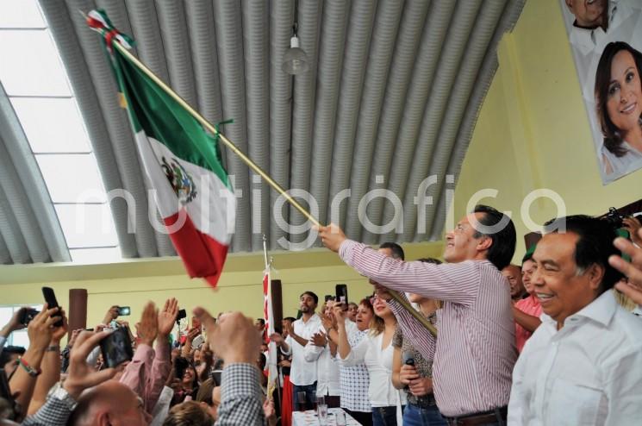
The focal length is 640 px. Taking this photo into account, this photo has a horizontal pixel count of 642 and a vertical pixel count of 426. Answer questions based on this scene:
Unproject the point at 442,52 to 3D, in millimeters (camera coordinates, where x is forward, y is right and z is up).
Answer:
(8586, 1628, 2153)

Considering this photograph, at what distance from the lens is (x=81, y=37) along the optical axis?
8039 millimetres

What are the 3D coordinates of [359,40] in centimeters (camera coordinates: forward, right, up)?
(816, 49, 219)

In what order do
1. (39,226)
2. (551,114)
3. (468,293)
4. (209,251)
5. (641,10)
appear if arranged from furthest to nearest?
(39,226)
(551,114)
(641,10)
(209,251)
(468,293)

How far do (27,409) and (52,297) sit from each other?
1.63 feet

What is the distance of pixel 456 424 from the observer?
2.49 metres

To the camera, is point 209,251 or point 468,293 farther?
point 209,251

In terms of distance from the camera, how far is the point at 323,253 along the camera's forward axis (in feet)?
38.9

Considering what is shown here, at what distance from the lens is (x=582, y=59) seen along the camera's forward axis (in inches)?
250

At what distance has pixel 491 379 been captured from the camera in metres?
2.47

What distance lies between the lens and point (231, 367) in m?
1.59

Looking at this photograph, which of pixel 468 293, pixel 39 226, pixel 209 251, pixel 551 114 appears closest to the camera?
pixel 468 293

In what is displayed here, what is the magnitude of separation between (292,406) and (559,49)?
476 cm

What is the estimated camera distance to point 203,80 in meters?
8.60

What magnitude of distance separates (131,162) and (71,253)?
9.75ft

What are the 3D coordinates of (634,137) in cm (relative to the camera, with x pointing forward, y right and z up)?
(561, 275, 66)

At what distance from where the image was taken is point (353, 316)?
6.23 m

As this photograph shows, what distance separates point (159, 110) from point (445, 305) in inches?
67.2

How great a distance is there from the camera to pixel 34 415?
1719mm

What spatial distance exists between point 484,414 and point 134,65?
2.32 meters

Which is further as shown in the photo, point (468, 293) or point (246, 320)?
point (468, 293)

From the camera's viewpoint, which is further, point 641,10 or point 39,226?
point 39,226

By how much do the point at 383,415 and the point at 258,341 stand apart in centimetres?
295
